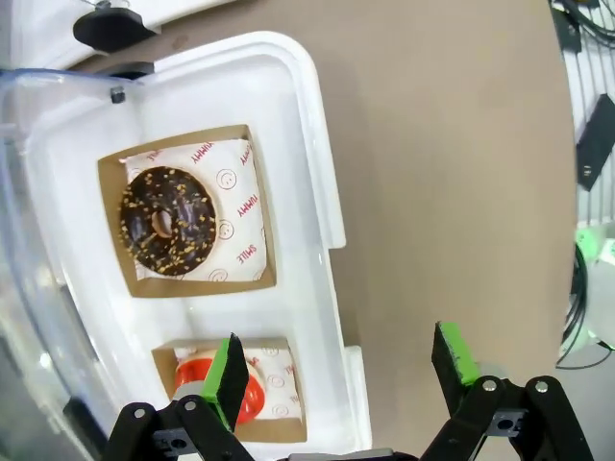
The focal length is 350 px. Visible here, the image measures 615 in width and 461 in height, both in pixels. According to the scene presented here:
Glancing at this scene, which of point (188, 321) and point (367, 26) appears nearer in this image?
point (367, 26)

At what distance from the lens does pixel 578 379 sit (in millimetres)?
517

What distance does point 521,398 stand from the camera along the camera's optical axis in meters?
0.082

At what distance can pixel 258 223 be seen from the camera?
294 millimetres

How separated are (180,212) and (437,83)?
24.0cm

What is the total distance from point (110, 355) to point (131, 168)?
0.726ft

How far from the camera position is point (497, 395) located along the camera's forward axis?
3.18 inches

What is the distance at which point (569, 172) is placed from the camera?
271mm

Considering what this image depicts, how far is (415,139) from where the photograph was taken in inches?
10.84

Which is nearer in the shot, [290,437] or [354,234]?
[354,234]

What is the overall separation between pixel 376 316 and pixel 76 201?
0.322 m

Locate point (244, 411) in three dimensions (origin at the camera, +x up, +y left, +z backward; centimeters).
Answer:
(-18.1, 6.2, -32.0)

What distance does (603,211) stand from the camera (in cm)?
41.1

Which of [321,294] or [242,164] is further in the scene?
[321,294]

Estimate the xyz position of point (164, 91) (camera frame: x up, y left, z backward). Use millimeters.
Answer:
(119, 117, -257)

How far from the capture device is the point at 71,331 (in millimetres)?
314

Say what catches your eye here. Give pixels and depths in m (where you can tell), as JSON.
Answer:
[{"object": "chocolate donut", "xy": [165, 222], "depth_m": 0.277}, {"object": "red donut", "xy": [253, 400]}]

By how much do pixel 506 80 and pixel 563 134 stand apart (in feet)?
0.269
